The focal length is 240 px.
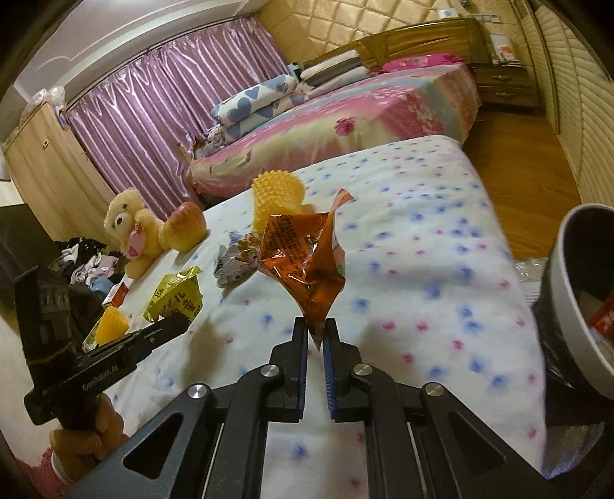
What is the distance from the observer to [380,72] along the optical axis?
4.543 ft

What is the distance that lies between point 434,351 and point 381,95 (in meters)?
0.737

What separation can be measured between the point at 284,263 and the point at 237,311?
0.114 m

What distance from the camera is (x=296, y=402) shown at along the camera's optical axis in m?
0.067

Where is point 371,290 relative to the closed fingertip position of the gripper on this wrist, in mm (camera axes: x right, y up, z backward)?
(38, 19, -23)

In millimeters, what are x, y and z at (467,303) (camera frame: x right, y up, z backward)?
(90, -23, -114)

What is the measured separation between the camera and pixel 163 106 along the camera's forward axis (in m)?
1.515

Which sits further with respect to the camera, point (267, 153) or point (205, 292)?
point (267, 153)

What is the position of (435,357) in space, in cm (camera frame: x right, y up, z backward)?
(6.4, -4.8, -10.4)

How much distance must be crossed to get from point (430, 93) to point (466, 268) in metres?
0.837

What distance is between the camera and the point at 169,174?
182.0cm

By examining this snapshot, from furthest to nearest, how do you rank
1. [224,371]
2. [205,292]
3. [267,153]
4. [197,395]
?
[267,153] → [205,292] → [224,371] → [197,395]

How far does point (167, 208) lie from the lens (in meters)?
1.922

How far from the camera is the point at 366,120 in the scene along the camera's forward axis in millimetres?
496

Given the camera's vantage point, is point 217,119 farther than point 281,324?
Yes

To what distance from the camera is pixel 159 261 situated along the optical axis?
1.420 ft

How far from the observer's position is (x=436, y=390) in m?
0.062

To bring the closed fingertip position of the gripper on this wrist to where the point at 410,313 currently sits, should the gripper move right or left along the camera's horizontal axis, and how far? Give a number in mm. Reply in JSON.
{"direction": "right", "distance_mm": 56}

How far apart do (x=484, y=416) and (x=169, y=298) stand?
0.230 metres

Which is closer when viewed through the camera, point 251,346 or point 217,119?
point 251,346

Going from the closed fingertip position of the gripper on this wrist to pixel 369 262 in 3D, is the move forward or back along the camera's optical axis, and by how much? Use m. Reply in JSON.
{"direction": "forward", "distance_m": 0.038}

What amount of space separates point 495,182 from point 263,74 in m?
2.728

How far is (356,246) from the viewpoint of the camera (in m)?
0.191

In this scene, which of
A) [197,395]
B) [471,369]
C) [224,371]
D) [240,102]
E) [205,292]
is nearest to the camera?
[197,395]

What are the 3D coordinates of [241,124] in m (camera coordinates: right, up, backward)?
(-0.480, 0.952, -1.358)

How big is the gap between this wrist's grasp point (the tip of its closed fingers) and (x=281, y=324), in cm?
4.8

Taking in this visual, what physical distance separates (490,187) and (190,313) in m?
1.059
